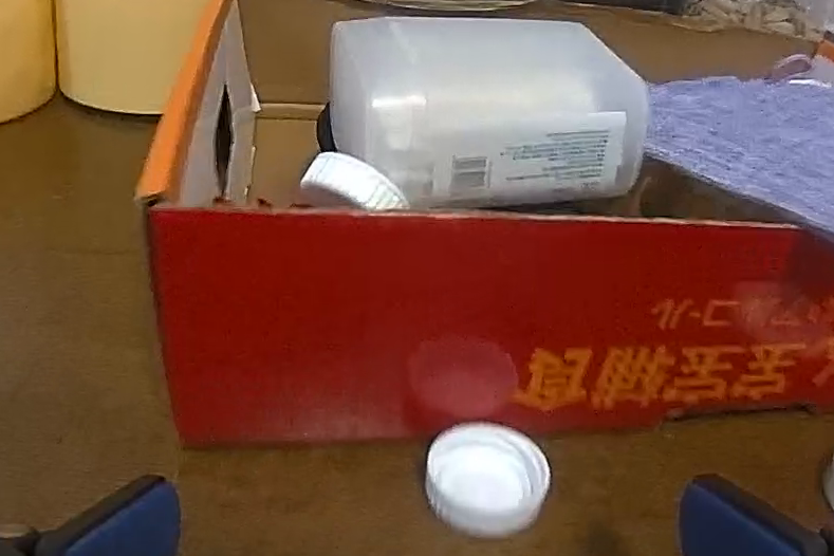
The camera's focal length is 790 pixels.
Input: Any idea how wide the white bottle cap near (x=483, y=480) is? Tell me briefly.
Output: The estimated width of the white bottle cap near (x=483, y=480) is 1.2 in.
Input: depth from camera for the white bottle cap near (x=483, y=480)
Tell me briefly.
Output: The distance from the camera to the white bottle cap near (x=483, y=480) is 7.3 in.
